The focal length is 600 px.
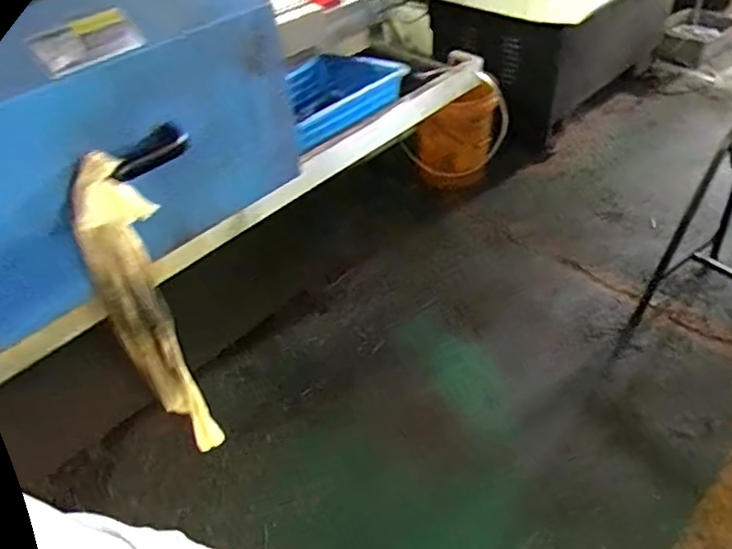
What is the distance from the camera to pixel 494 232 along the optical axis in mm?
2258

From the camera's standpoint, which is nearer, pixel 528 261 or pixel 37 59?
pixel 37 59

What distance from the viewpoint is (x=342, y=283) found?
2.09 m

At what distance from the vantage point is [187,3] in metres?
0.83

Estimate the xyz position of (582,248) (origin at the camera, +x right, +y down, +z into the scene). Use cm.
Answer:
(79.3, -9.5, 220.5)

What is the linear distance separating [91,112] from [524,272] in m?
1.64

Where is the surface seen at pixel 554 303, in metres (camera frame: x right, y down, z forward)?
(0.639, 0.099, 2.041)

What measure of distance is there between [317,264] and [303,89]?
0.67 meters

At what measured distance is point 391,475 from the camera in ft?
5.91

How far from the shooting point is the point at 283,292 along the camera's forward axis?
2.08m

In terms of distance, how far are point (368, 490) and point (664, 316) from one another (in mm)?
1110

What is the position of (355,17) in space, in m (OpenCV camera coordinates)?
(-0.030, -0.761, 1.783)

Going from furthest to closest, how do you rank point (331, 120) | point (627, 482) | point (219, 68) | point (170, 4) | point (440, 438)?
1. point (440, 438)
2. point (627, 482)
3. point (331, 120)
4. point (219, 68)
5. point (170, 4)

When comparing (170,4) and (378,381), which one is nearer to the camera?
(170,4)

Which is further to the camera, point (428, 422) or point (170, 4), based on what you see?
point (428, 422)

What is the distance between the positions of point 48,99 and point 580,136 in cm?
240.5

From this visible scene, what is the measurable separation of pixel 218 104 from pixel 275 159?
0.16 metres

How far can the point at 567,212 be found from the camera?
91.14 inches

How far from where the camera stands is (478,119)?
2.43 meters

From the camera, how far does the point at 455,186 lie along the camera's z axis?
7.739 ft

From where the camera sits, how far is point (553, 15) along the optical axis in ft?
6.91

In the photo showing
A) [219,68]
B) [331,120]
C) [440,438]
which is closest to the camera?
[219,68]

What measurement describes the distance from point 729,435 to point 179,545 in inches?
63.23
